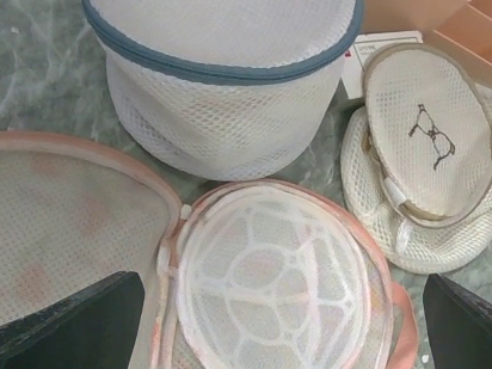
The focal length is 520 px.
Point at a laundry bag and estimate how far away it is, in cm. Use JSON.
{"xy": [223, 13], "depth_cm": 29.9}
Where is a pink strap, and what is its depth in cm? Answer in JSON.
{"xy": [403, 356], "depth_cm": 40.9}
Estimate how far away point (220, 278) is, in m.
0.352
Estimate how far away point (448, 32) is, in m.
0.489
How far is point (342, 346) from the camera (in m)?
0.373
